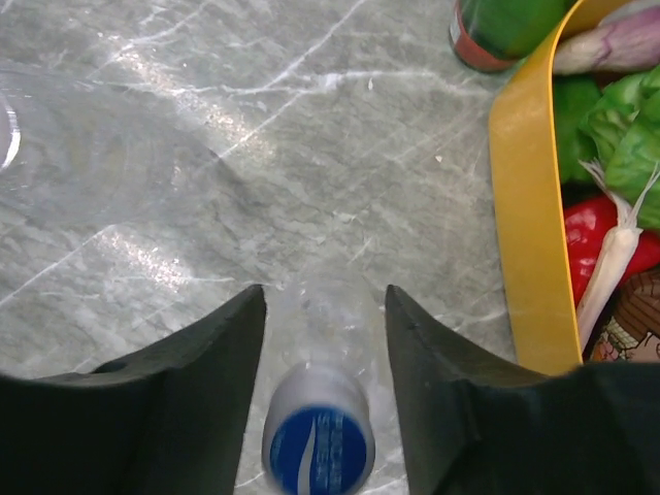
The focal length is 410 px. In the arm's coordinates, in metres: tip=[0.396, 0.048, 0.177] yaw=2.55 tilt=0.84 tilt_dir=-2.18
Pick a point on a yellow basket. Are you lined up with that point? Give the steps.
Yellow basket: at (521, 126)
Spot straight below the gripper: (328, 261)
Gap right in the image ≈ 0.111 m
Gap up in the image ≈ 0.084 m
Image right, in the arm's axes = (cos(yaw), sin(yaw)) = (cos(2.55), sin(2.55)) = (-0.830, 0.558)
Image up, in the arm's axes = (-sin(yaw), cos(yaw)) = (-0.558, -0.830)
Move = gap right × image right + gap up × image up = 0.111 × (-0.830, 0.558) + 0.084 × (-0.558, -0.830) = (-0.139, -0.008) m
Target = tip + move = (0.396, 0.048) + (-0.139, -0.008) = (0.257, 0.040) m
Length of the move = √((-0.139)² + (-0.008)²) = 0.139 m
Lined up (within 0.02 m)? 0.139 ≥ 0.02, so no
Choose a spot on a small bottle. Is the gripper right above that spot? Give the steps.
Small bottle: at (493, 33)
Spot straight below the gripper: (328, 261)
Gap right in the image ≈ 0.104 m
Gap up in the image ≈ 0.148 m
Image right, in the arm's axes = (cos(yaw), sin(yaw)) = (cos(2.55), sin(2.55)) = (-0.830, 0.558)
Image up, in the arm's axes = (-sin(yaw), cos(yaw)) = (-0.558, -0.830)
Move = gap right × image right + gap up × image up = 0.104 × (-0.830, 0.558) + 0.148 × (-0.558, -0.830) = (-0.169, -0.065) m
Target = tip + move = (0.396, 0.048) + (-0.169, -0.065) = (0.227, -0.017) m
Length of the move = √((-0.169)² + (-0.065)²) = 0.181 m
Lined up (within 0.02 m)? 0.181 ≥ 0.02, so no
